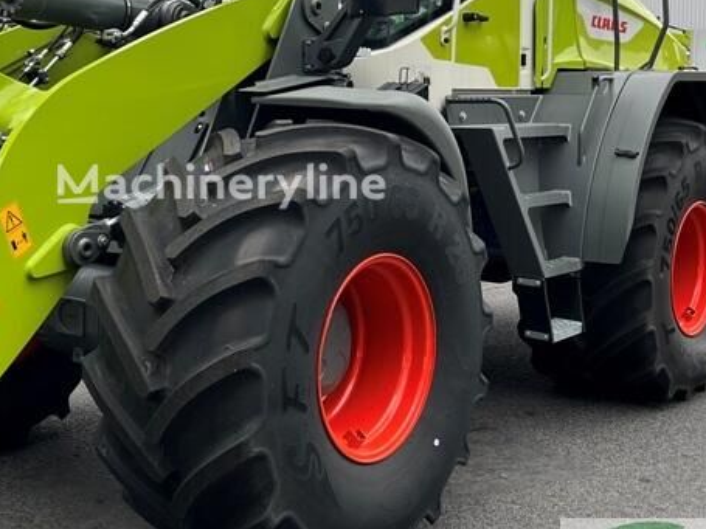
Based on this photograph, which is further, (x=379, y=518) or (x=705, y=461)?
(x=705, y=461)

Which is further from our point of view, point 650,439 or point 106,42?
point 650,439

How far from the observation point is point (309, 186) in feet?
11.3

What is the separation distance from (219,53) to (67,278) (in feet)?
3.10

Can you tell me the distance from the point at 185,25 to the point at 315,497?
1479 millimetres

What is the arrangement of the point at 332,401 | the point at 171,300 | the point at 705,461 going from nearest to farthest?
the point at 171,300, the point at 332,401, the point at 705,461

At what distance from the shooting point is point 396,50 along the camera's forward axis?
4.70m

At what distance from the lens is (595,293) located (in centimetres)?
566

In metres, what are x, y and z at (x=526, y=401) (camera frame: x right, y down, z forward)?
(0.82, 0.64, 6.02)

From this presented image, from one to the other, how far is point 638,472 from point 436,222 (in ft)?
5.33

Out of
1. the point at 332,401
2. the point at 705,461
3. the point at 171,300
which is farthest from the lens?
the point at 705,461

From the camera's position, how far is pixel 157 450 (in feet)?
10.7

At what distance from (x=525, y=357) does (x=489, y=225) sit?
6.63 feet

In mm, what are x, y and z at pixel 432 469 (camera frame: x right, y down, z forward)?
(243, 641, 3965)

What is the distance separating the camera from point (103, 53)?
4314 mm

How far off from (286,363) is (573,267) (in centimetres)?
218

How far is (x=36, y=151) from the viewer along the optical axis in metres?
3.32

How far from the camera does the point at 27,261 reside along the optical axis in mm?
3326

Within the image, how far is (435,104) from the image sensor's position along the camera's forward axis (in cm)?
492

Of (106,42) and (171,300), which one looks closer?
(171,300)

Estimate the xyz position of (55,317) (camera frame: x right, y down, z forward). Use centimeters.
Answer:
(-86, 15, 348)

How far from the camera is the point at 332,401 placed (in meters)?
3.96

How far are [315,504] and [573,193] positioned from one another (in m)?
2.40
